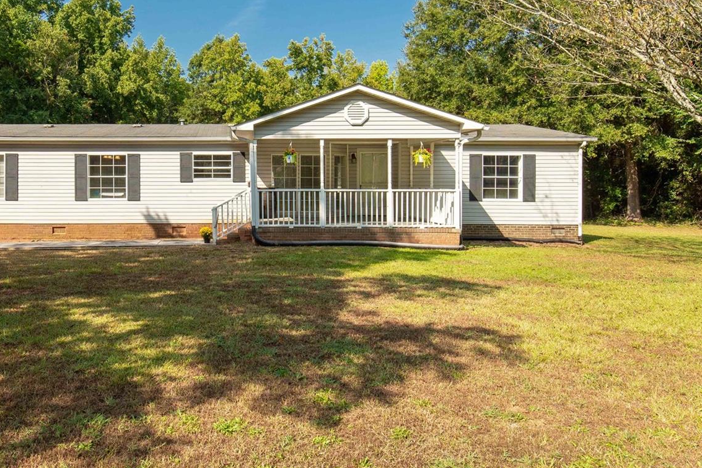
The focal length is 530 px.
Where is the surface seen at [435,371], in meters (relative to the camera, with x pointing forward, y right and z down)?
(4.79, 0.64, 1.11)

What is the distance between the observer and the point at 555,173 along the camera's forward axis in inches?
652

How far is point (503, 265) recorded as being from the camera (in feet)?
36.6

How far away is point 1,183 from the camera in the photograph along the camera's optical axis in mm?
13505

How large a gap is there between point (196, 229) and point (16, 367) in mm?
10735

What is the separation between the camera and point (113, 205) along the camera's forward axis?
46.7 ft

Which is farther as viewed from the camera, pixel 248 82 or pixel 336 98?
pixel 248 82

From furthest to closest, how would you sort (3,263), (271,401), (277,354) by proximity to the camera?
(3,263)
(277,354)
(271,401)

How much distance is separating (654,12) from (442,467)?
32.7ft

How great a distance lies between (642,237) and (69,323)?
17.1 m

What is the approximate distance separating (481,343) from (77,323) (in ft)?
13.8

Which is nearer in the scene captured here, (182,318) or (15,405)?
(15,405)

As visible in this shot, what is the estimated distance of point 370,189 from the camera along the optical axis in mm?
14690

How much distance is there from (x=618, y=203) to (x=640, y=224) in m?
2.79

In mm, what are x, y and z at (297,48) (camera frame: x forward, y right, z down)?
(34983, -3756, -12603)

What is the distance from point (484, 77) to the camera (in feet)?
86.3

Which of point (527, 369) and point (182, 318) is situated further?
point (182, 318)

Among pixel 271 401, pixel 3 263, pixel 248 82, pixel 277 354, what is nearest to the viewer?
pixel 271 401

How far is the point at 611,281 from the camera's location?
31.3 ft

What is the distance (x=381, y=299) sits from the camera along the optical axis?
7.49 m

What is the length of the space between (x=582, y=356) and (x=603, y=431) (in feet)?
5.24

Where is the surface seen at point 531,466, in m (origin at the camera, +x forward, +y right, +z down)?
(3.39, 0.96, 1.27)

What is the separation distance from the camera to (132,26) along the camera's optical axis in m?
29.2
